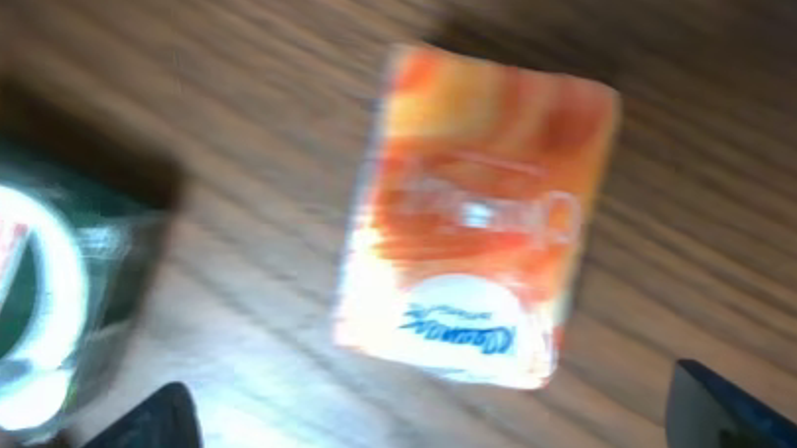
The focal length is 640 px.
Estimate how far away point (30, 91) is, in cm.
18.1
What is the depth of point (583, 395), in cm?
17.4
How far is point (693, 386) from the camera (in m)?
0.087
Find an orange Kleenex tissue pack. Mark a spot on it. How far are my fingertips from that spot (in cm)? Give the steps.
Where the fingertips would meet: pixel (415, 431), depth: about 9.5 cm
Orange Kleenex tissue pack: pixel (487, 162), depth: about 14.2 cm
Forward = object depth - fingertip depth = 14.2 - 9.5 = 4.7 cm
Right of the fingertips: about 1.6 cm
Down from the fingertips: about -4.3 cm
Straight-line distance = sqrt(forward^2 + right^2 + down^2) = sqrt(4.7^2 + 1.6^2 + (-4.3)^2) = 6.6 cm
